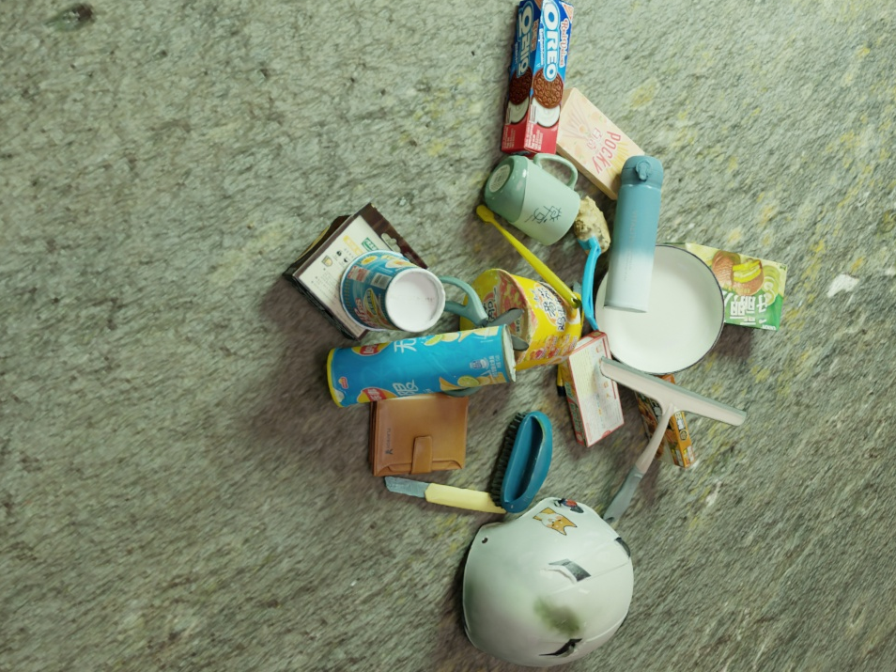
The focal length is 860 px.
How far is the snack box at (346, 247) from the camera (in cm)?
102.6
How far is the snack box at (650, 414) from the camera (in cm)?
132.8
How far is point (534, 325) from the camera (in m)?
1.08
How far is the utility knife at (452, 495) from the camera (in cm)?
115.2
